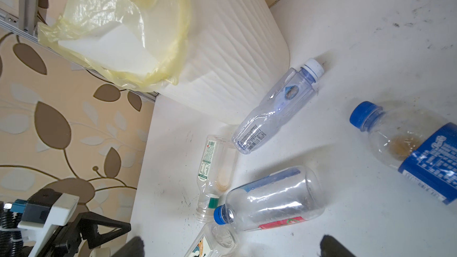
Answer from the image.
the white bottle at pixel (220, 155) lateral offset:
2.2 cm left.
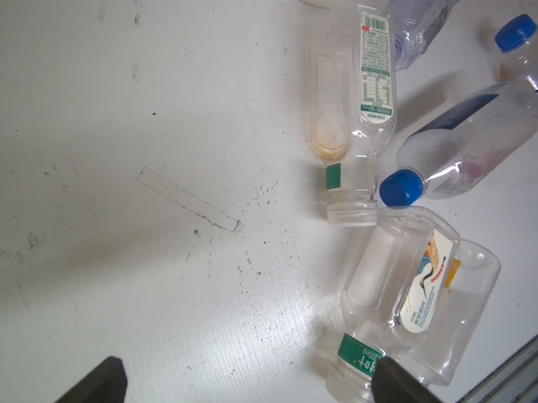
the white bottle at pixel (457, 149) lateral offset:
17.5 cm right.
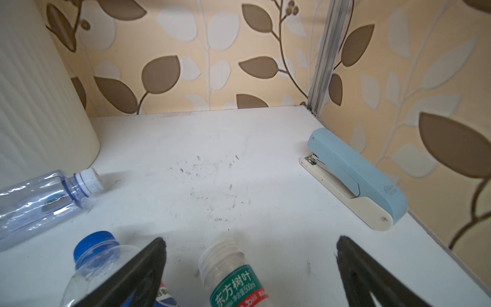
the pale blue stapler at pixel (343, 171) lateral offset:
13.1 cm right.
